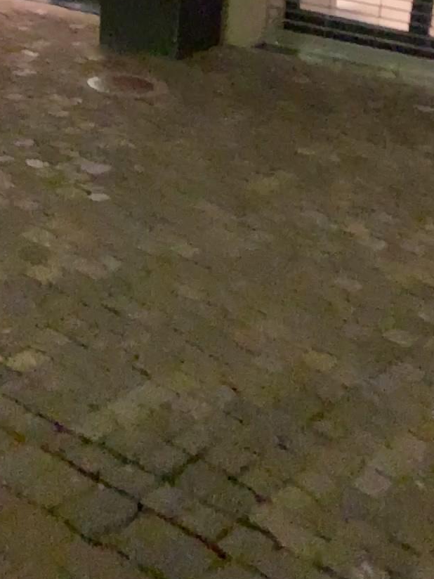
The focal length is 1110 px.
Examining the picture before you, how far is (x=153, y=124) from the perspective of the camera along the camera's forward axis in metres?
4.70

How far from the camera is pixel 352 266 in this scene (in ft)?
11.8

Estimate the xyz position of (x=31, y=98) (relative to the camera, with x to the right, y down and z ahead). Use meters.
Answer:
(-0.82, -0.84, 4.91)

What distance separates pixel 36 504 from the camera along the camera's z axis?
2356mm

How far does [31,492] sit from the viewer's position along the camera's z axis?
239 cm

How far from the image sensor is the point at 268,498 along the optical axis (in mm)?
2441

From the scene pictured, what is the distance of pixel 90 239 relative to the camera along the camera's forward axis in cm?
363

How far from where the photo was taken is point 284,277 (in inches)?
137

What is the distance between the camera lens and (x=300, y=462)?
258 centimetres

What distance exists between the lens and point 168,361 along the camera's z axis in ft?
9.71
